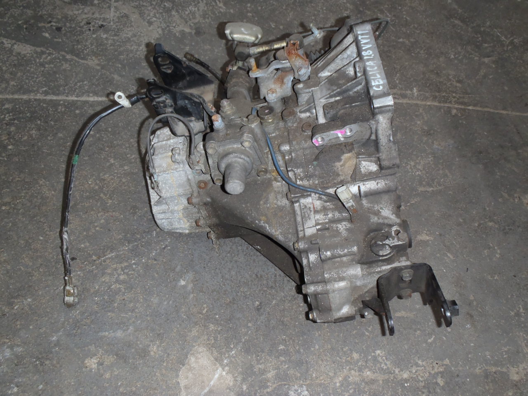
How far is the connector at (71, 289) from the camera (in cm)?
80.0
